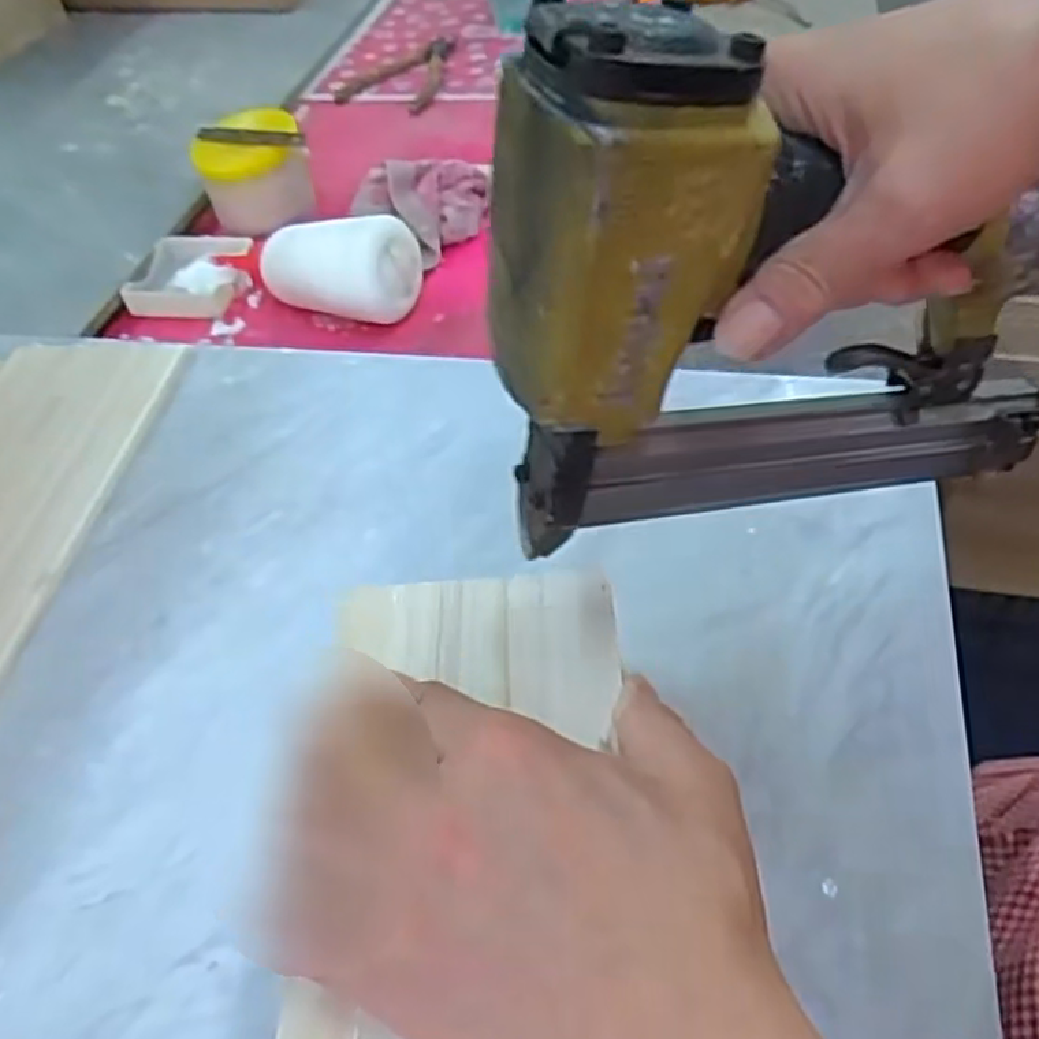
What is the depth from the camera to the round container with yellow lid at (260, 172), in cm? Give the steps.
Edges: (233, 113), (279, 228)
Physical size across the line of sight: about 9.4 cm
Size in the image = sqrt((279 - 233)^2 + (228 - 113)^2) = 124 px
Focal length: about 940 px
Depth = focal length * physical size / size in the image = 940 * 9.4 / 124 = 71.3 cm
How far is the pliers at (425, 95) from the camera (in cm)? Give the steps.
Edges: (334, 103), (456, 45)
Physical size across the line of sight: about 12.7 cm
Size in the image = sqrt((456 - 334)^2 + (103 - 45)^2) = 135 px
Depth = focal length * physical size / size in the image = 940 * 12.7 / 135 = 88.4 cm
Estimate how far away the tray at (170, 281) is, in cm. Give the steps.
Edges: (124, 284), (247, 284)
Physical size across the line of sight: about 8.7 cm
Size in the image = 247 - 124 = 123 px
Depth = focal length * physical size / size in the image = 940 * 8.7 / 123 = 66.5 cm
